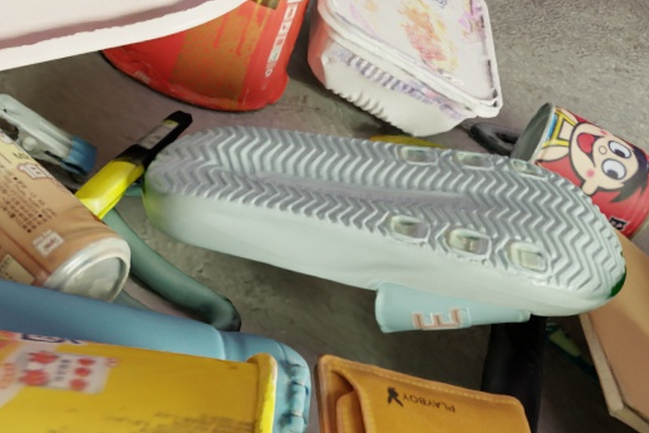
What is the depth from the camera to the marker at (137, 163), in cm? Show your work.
Opposite edges: (86, 208), (184, 111)
Real size parallel to the image plane: about 6.9 cm
Size in pixels = sqrt((184 - 86)^2 + (208 - 111)^2) = 138 px
Focal length: about 1150 px
Distance = focal length * real size / size in pixels = 1150 * 6.9 / 138 = 57.5 cm
